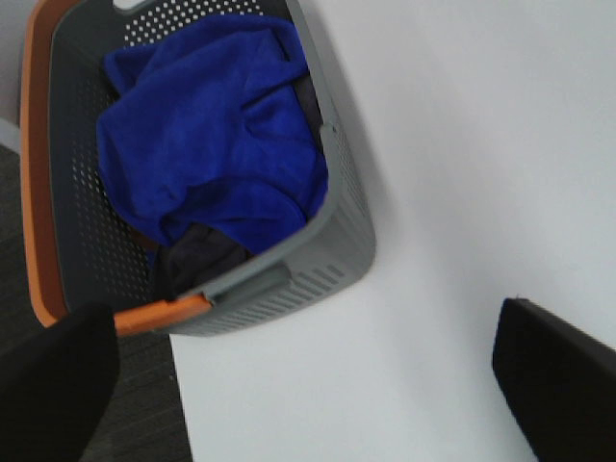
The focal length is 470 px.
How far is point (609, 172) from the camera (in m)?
0.44
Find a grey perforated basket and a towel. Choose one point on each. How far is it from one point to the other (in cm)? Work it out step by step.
Grey perforated basket: at (333, 242), depth: about 35.6 cm
Towel: at (206, 145), depth: about 52.0 cm
Offset across the image: about 16.0 cm
Depth offset = 52.0 - 35.6 = 16.4 cm
Straight-line distance = sqrt(offset across the image^2 + depth offset^2) = sqrt(16.0^2 + 16.4^2) = 22.9 cm
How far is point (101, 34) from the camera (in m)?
0.54
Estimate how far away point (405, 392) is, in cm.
43.3
